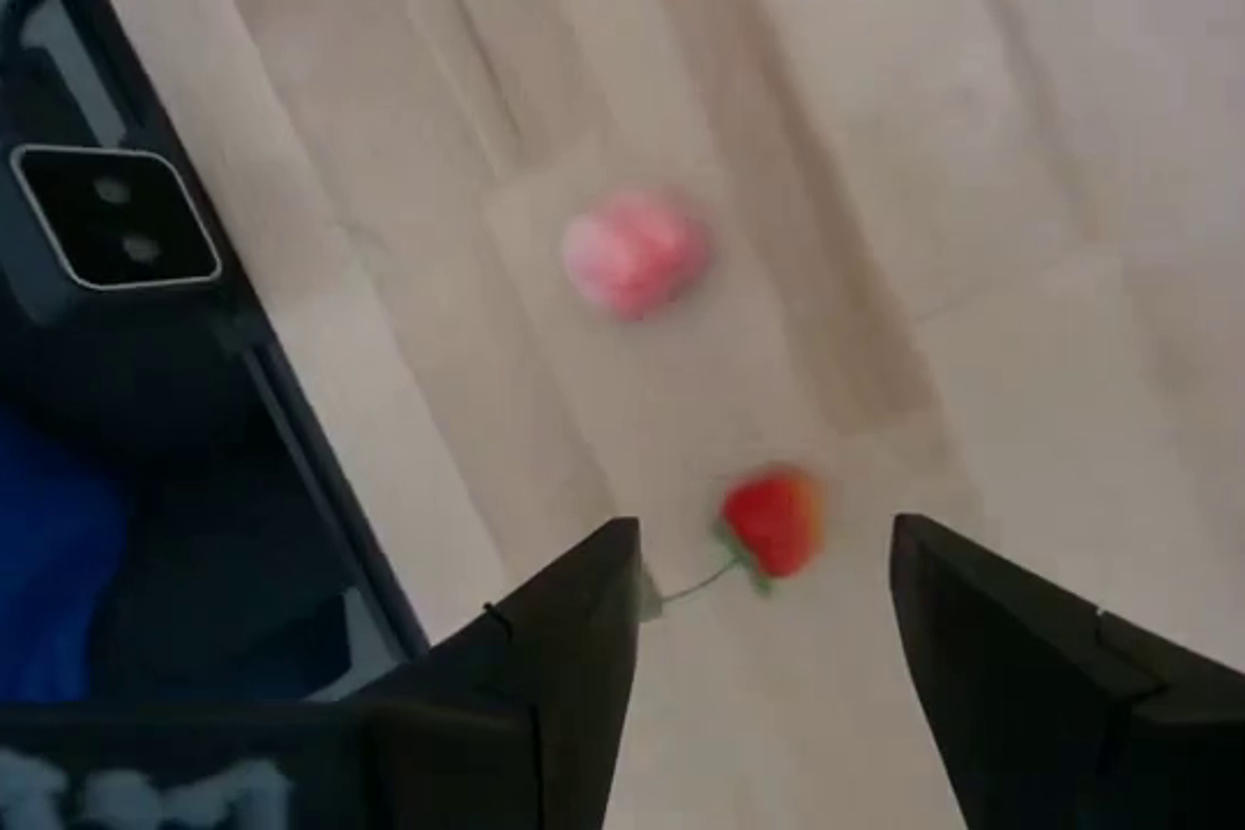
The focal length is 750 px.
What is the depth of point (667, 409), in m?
0.209
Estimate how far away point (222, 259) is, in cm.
23.7
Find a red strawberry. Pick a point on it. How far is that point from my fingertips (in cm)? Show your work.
Where the fingertips would meet: at (764, 546), depth ≈ 10.9 cm
Red strawberry: at (768, 529), depth ≈ 19.2 cm
Forward = object depth - fingertip depth = 19.2 - 10.9 = 8.3 cm
Right of the fingertips ≈ 0.9 cm
Down from the fingertips ≈ 1.0 cm
Total distance = √(forward² + right² + down²) = √(8.3² + 0.9² + 1.0²) = 8.4 cm
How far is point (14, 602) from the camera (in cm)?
45.1
